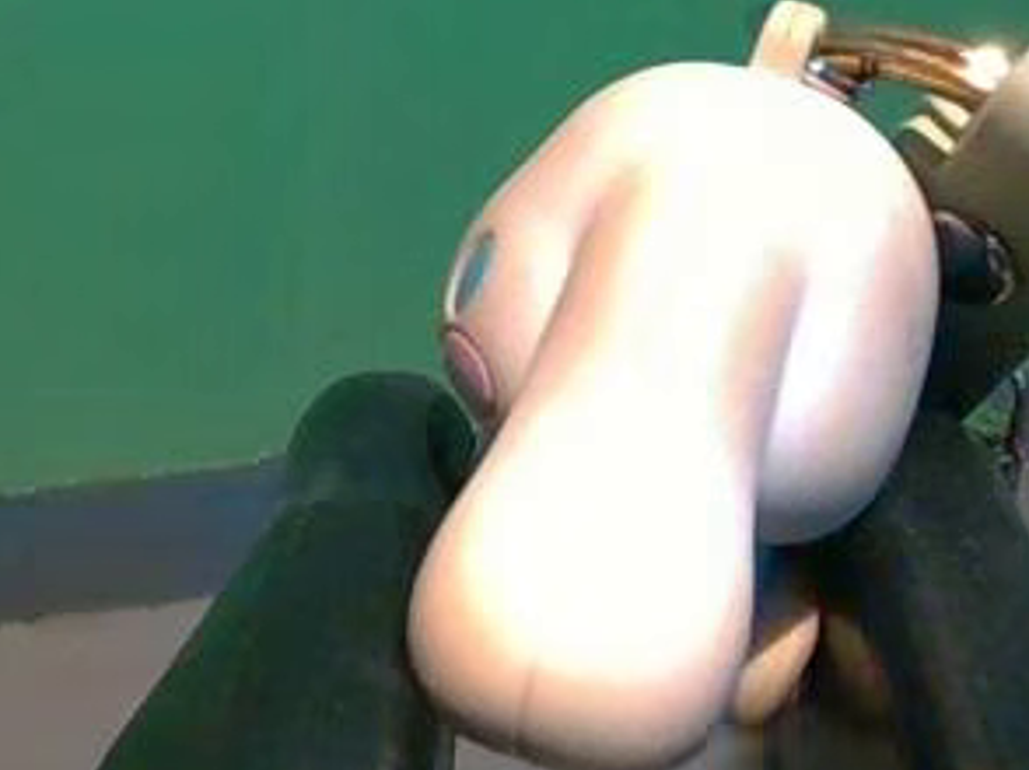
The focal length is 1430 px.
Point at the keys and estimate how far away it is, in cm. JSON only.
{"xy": [677, 386], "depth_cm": 6.8}
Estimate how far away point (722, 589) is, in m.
0.068
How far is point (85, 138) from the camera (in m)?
0.276
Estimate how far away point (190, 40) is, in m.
0.273
